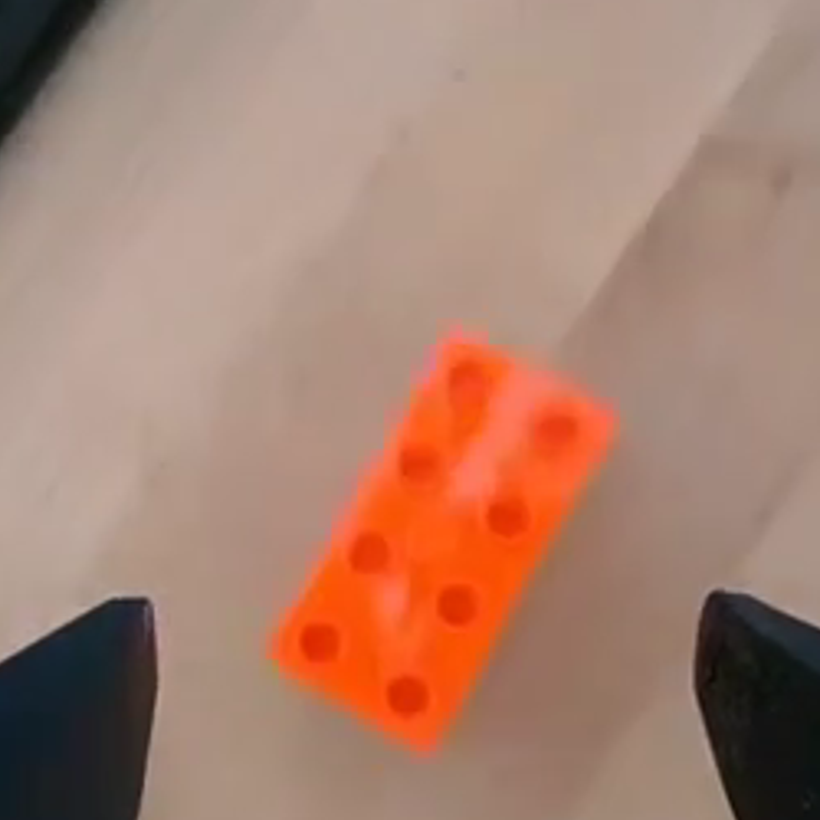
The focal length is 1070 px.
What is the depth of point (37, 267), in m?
0.20
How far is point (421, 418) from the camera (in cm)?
16.9
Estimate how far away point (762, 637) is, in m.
0.10
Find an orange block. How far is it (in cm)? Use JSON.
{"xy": [447, 539], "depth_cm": 16.7}
